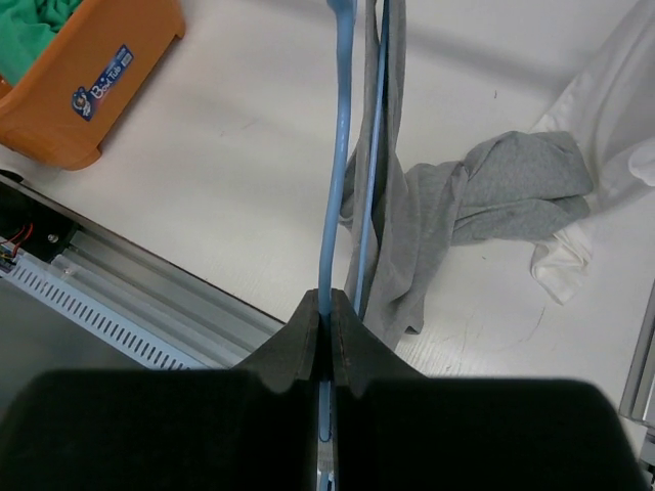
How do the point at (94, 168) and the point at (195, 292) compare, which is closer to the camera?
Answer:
The point at (195, 292)
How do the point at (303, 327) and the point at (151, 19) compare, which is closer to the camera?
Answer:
The point at (303, 327)
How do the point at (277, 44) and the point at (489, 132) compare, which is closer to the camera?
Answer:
The point at (489, 132)
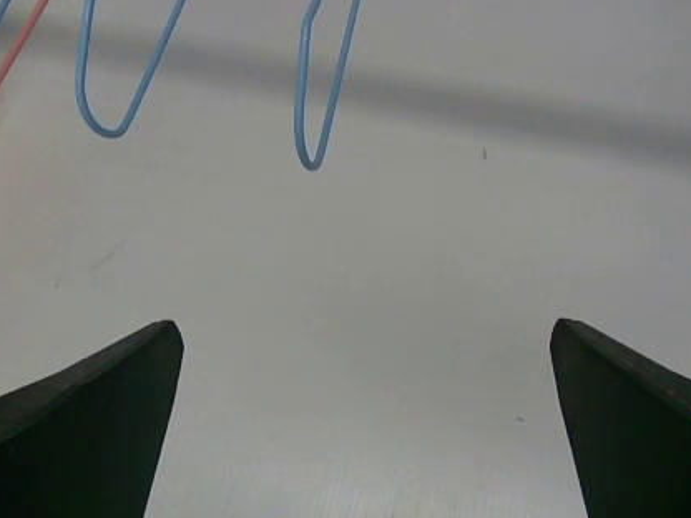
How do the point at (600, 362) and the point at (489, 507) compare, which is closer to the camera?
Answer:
The point at (600, 362)
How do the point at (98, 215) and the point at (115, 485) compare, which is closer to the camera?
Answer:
The point at (115, 485)
